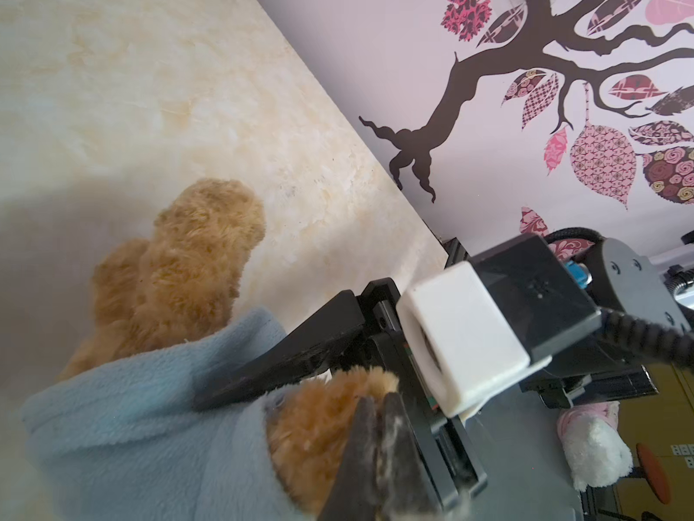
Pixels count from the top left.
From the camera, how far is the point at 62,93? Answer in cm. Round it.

29 cm.

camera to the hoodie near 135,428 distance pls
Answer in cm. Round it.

12 cm.

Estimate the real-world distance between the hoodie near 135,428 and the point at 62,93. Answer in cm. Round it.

33 cm.

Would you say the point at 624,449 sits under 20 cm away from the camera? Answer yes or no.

No.

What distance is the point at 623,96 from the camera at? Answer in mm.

425 mm.

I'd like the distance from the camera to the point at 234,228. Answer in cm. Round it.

20 cm.

